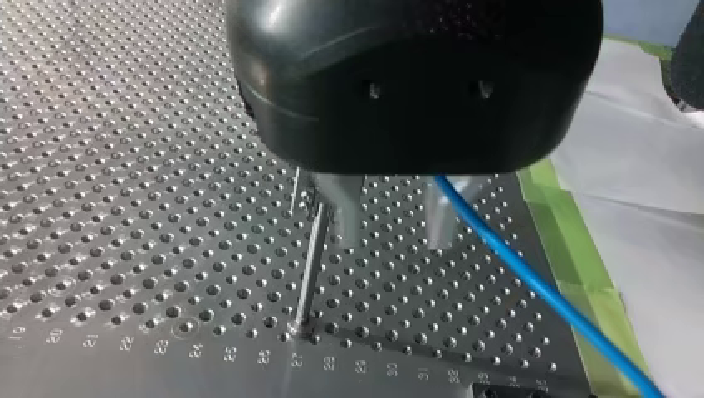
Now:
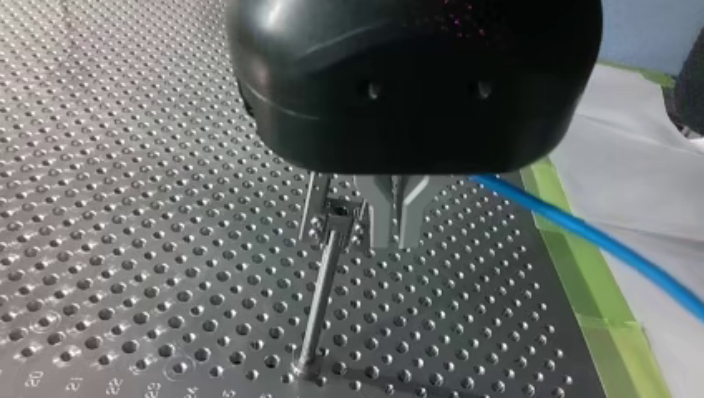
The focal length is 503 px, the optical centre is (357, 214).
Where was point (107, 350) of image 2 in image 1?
[119, 311]
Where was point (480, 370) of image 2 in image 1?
[462, 331]
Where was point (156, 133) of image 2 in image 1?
[160, 110]
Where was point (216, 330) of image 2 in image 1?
[219, 294]
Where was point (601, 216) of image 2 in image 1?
[588, 188]
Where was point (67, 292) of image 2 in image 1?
[81, 259]
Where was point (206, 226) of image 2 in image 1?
[208, 198]
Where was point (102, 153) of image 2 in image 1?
[108, 129]
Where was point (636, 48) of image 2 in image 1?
[636, 21]
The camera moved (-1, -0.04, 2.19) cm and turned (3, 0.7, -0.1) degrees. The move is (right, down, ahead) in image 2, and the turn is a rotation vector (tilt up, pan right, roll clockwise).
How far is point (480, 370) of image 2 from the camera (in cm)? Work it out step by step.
In image 1: (462, 331)
Lens distortion: small
With the camera's turn undone = (462, 331) rotated by (-3, -0.7, 0.1) degrees = (457, 359)
Parallax in x = 457 − 480 = -23 px
Pixels from centre = 457 − 357 = 100 px
Depth = (focal length × move right − pixels from centre × move ahead) ÷ parallax = (503 × (-1) − 100 × 2.19) ÷ (-23) = (-503 − 219) ÷ (-23) = -722 ÷ (-23) = 31.4 cm
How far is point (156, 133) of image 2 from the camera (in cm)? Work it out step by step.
In image 1: (160, 110)
Lens distortion: small
With the camera's turn undone = (160, 110) rotated by (-3, -0.7, 0.1) degrees = (155, 136)
Parallax in y = 136 − 133 = 3 px, too small to triangulate
Depth ≈ 44.1 cm
